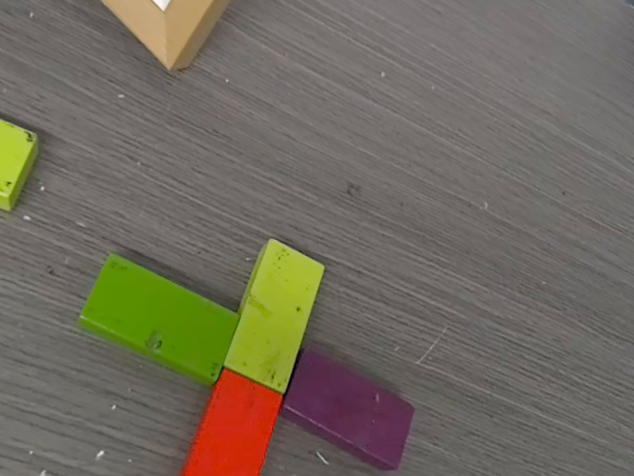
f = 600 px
Q: Am I right that the purple block is wider than 1 cm?
A: yep
Q: Whats the length of the purple block
[centimetres]
A: Looks like 5.8 cm.
Q: Depth of the purple block from the viewer in centimetres?
A: Roughly 26.1 cm.
